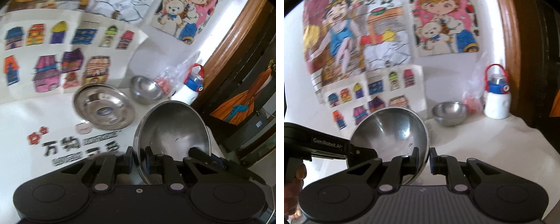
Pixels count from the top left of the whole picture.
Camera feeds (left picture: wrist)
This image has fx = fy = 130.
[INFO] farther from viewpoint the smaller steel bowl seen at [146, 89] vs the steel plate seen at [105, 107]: smaller steel bowl
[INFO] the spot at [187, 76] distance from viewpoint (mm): 452
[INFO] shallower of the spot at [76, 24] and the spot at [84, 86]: spot at [76, 24]
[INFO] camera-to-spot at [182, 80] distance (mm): 447
